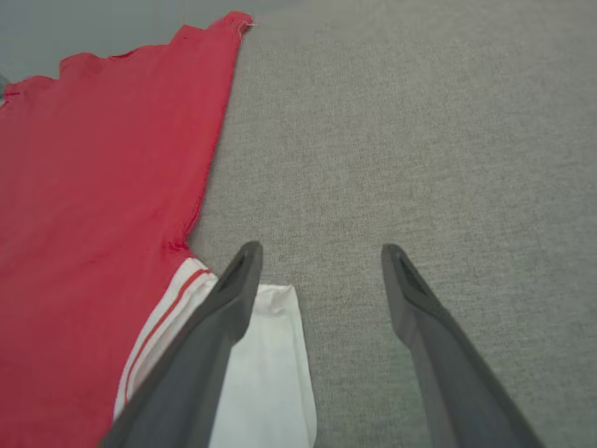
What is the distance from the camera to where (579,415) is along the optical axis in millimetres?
110

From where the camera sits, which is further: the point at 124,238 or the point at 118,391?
the point at 124,238

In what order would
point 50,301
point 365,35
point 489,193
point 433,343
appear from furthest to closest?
point 365,35, point 50,301, point 489,193, point 433,343

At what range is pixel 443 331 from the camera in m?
0.07

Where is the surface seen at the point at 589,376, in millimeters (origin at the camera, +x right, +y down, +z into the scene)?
(117, 61, 114)

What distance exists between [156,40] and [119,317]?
58.3cm

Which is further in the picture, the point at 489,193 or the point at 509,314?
the point at 489,193

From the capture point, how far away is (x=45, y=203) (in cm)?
24.3

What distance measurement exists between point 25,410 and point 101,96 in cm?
27.5

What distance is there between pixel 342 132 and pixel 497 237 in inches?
4.30

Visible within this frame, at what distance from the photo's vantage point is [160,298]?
0.17m

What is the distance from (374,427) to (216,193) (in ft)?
0.51

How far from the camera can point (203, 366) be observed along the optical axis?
66 mm

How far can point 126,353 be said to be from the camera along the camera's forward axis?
165 mm

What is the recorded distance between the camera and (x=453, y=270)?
14.4 centimetres

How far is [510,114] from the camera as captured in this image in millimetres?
173

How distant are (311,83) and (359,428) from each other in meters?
0.22

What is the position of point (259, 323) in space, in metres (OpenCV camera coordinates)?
(-0.019, 0.050, 0.155)

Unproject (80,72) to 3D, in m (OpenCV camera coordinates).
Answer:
(-0.246, -0.171, 0.343)

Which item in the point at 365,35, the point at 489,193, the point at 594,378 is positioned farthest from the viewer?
the point at 365,35

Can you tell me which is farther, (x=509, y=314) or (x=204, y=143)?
(x=204, y=143)

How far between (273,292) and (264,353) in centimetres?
3.0

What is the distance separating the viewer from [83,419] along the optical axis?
15.9 cm
